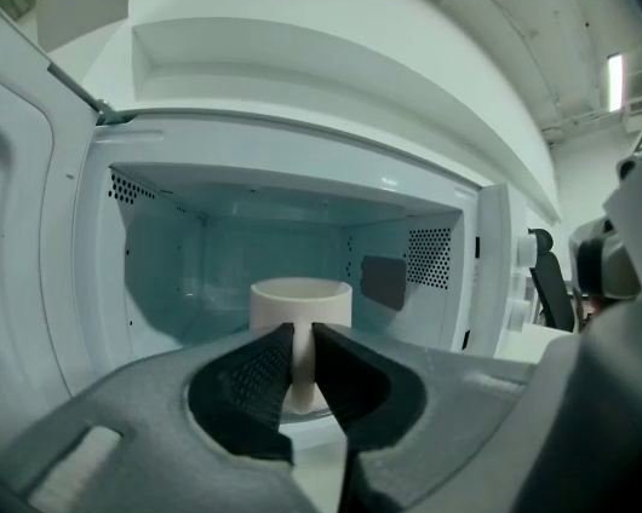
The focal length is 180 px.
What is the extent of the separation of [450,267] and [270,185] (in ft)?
0.618

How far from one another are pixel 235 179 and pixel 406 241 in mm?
212

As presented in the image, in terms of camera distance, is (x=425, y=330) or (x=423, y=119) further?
(x=423, y=119)

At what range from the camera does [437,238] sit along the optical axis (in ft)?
0.609

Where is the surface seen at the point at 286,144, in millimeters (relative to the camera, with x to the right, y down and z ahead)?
(-19, -64, 91)

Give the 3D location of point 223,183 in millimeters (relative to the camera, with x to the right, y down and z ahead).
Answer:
(-66, -49, 108)

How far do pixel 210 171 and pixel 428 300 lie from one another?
0.239 m

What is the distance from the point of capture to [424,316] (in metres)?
0.200

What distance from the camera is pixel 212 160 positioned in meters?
0.079

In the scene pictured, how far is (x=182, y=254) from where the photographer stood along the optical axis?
238 millimetres

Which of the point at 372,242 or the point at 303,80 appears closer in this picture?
the point at 372,242

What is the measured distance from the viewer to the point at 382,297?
275mm

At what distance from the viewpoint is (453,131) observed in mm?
642

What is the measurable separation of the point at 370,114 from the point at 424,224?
527 mm

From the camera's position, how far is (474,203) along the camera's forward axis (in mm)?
162

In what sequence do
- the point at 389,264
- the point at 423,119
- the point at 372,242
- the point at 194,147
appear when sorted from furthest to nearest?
the point at 423,119 > the point at 372,242 > the point at 389,264 > the point at 194,147

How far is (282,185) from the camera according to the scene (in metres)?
0.110

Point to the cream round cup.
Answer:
(299, 298)
